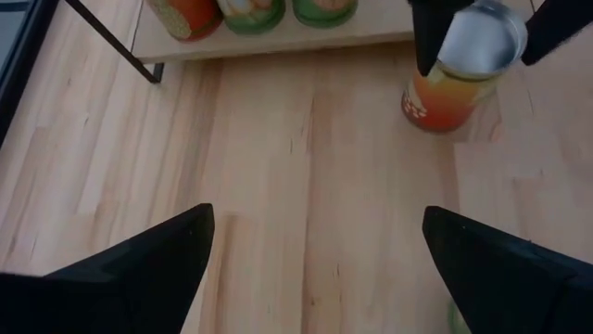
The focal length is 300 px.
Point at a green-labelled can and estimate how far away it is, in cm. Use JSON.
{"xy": [318, 13], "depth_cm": 28.9}
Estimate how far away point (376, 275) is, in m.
0.26
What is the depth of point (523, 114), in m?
0.29
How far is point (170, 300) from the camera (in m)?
0.08
